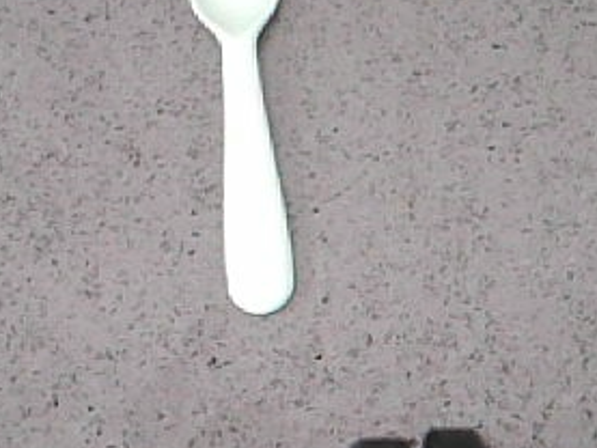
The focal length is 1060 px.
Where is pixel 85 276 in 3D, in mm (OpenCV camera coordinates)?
(-69, 17, 356)

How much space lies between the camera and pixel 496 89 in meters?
0.38

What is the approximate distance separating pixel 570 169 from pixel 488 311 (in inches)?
2.41

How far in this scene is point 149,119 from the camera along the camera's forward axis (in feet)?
1.25

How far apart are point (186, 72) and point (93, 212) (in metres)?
0.06

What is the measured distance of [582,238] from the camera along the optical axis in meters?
0.35

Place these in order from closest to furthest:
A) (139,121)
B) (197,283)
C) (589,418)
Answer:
(589,418), (197,283), (139,121)

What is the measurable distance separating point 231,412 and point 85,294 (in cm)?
6.3

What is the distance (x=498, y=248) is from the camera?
35.0cm

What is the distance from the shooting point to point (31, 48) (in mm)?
399

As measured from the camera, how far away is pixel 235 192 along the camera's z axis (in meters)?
0.36

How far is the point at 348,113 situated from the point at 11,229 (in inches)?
4.70

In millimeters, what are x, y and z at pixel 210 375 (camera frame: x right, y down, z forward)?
(-27, 47, 337)

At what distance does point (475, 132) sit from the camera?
37.1 centimetres

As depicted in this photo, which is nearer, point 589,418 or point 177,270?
point 589,418

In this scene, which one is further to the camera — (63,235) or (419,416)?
(63,235)

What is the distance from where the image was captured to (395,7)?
15.67 inches

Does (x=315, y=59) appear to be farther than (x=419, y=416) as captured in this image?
Yes

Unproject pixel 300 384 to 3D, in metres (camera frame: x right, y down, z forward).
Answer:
(0.001, 0.050, 0.334)

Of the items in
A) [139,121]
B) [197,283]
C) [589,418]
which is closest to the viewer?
[589,418]

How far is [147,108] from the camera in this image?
1.259 ft

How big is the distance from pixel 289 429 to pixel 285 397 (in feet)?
0.03

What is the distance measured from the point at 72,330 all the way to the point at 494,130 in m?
0.16
